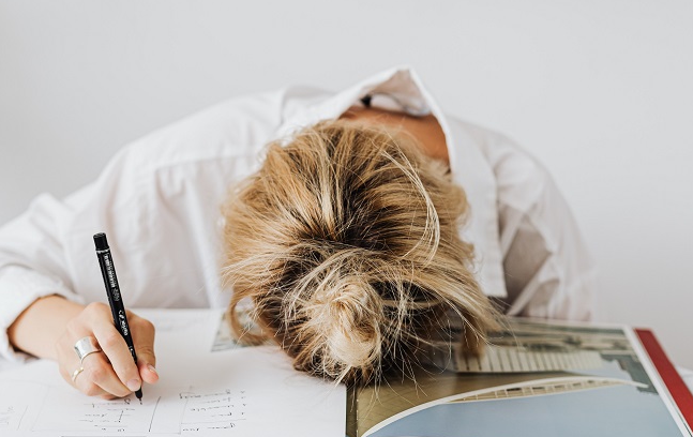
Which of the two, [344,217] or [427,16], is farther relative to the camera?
[427,16]

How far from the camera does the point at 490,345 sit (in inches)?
37.5

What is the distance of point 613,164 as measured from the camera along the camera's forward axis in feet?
5.34

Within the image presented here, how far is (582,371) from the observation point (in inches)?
34.4

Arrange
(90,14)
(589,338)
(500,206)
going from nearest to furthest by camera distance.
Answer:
1. (589,338)
2. (500,206)
3. (90,14)

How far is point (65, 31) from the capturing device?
1552mm

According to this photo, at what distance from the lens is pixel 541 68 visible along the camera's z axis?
5.25 feet

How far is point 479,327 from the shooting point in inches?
33.7

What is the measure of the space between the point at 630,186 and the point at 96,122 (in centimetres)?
98

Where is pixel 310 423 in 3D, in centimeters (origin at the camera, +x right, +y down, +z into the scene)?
(-3, 17, 72)

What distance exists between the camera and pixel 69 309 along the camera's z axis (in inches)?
36.9

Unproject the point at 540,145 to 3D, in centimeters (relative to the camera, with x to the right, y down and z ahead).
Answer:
(36, -13, 164)

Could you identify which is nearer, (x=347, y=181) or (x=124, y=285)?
(x=347, y=181)

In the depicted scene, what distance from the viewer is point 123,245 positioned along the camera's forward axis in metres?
1.13

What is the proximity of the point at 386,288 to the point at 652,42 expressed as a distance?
101 centimetres

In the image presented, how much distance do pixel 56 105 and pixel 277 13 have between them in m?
0.43

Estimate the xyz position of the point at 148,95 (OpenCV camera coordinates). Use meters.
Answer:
(-0.36, -0.22, 1.61)

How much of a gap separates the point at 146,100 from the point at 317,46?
1.07 feet

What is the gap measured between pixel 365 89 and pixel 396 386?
44 centimetres

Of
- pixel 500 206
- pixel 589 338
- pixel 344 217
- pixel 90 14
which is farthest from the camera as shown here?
pixel 90 14

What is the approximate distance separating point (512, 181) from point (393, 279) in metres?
0.49

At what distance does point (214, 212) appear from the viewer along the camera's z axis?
116cm

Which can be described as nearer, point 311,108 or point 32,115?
point 311,108
